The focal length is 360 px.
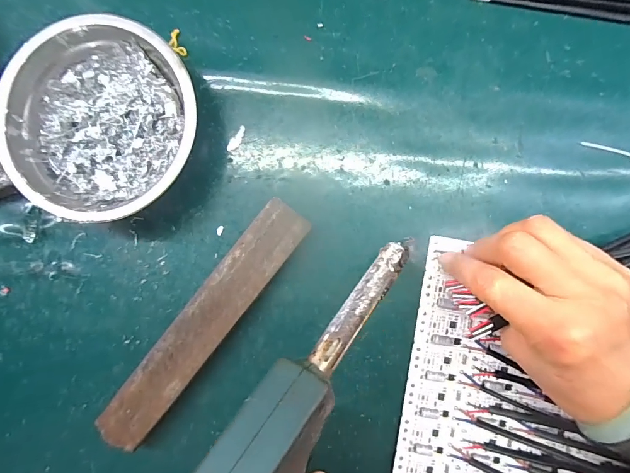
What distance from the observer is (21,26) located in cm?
27.2

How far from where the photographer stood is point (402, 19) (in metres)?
0.257

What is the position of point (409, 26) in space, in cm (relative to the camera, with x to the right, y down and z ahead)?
(6.7, -14.9, 25.7)

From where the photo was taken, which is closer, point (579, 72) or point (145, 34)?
point (145, 34)

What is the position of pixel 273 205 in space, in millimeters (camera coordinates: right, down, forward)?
(-28, -21, 245)

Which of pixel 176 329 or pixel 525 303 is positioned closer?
pixel 525 303

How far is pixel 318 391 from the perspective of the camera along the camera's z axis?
14.4 cm

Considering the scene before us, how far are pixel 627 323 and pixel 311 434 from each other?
163 mm

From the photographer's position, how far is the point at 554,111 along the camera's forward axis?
0.847ft

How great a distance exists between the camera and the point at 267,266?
0.795 ft

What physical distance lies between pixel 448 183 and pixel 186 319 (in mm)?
206

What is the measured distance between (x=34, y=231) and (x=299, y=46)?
23.6 centimetres

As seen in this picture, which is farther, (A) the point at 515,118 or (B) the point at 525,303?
(A) the point at 515,118

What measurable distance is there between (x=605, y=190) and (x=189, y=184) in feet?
0.971

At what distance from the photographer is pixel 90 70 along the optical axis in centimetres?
25.0

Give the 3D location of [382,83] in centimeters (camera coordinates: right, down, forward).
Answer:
(4.8, -10.9, 25.9)

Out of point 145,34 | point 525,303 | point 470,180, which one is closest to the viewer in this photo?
point 525,303

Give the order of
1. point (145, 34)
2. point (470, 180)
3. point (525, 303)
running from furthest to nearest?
point (470, 180), point (145, 34), point (525, 303)

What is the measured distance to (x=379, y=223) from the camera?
0.258 metres

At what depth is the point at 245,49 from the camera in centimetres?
26.2

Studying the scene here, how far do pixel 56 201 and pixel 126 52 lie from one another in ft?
0.358

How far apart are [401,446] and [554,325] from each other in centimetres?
14.0

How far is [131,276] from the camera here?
26.0 cm
